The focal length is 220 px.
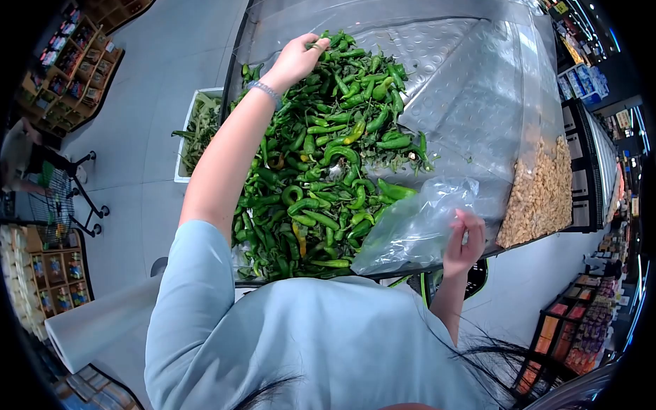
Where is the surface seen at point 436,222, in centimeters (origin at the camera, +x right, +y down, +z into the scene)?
(16.7, 2.6, 30.2)

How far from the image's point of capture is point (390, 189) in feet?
1.288

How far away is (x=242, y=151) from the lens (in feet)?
0.867

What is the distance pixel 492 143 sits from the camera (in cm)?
40.1

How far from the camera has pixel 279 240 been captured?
1.326 ft

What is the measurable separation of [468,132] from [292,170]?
1.266 feet

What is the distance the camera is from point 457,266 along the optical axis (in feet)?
0.970

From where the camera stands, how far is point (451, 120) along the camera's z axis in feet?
1.210

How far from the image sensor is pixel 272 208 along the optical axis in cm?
40.1

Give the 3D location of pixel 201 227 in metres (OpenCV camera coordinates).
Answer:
(-0.139, 0.025, 0.209)

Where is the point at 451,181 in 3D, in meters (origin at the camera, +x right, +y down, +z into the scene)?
(0.247, -0.047, 0.383)

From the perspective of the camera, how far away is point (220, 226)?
25.2 cm

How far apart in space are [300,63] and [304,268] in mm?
371

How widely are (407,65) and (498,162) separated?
34.4cm

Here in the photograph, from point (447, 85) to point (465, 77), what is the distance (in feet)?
0.180

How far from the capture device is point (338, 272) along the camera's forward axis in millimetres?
419
